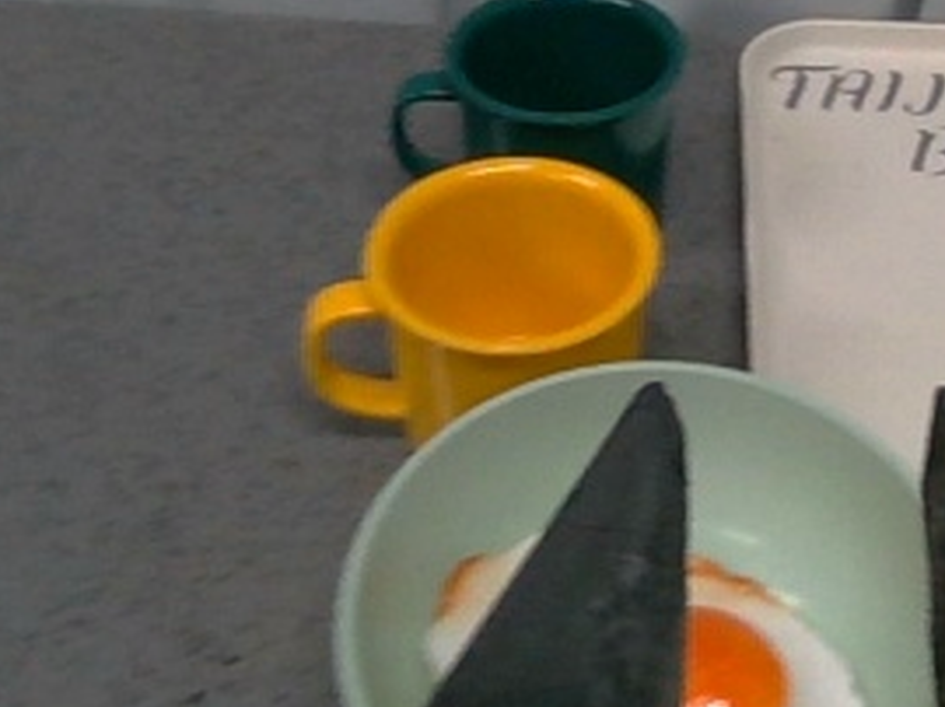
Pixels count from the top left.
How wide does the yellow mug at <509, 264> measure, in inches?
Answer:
3.9 inches wide.
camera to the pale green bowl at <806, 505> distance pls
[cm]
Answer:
33.5 centimetres from the camera.
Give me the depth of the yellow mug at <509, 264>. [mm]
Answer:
Maybe 391 millimetres.
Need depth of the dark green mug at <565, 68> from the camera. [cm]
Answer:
I'd estimate 46.9 centimetres.
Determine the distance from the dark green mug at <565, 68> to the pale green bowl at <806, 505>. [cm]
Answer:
approx 18.8 centimetres
